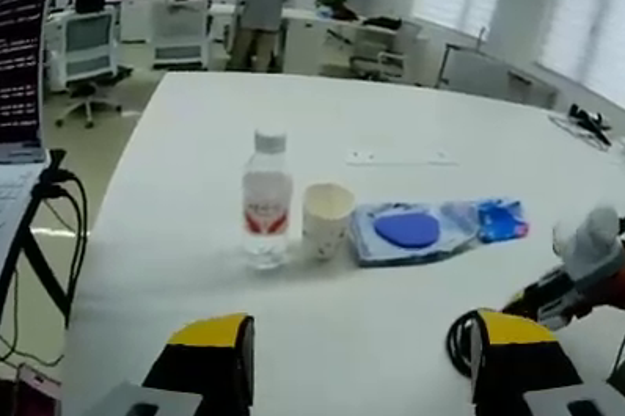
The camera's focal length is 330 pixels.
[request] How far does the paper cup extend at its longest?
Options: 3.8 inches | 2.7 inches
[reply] 3.8 inches
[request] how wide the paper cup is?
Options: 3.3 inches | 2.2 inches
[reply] 2.2 inches
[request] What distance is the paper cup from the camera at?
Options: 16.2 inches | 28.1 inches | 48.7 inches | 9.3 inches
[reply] 16.2 inches
